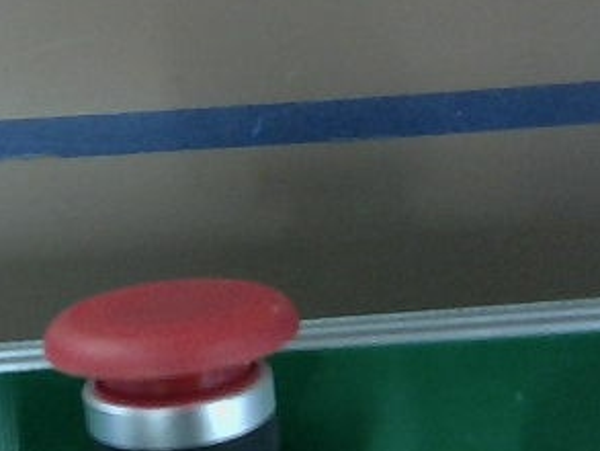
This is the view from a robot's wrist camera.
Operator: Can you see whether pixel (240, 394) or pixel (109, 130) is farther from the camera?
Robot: pixel (109, 130)
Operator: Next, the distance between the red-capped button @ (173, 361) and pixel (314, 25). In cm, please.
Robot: 11.9
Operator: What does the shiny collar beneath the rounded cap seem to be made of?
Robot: It seems to be made of metal.
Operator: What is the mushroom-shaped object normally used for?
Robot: It is normally pressed to stop a machine quickly in an emergency.
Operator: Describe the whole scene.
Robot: A red mushroom-shaped push button with a silver collar stands at the lower left. Behind it is a dull grey-brown surface crossed by a blue stripe and edged with a silvery strip. A dark green area fills the bottom of the view beyond the button.
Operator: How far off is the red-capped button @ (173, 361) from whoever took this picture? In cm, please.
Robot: 14.2
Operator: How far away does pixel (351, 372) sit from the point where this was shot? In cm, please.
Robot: 17.0
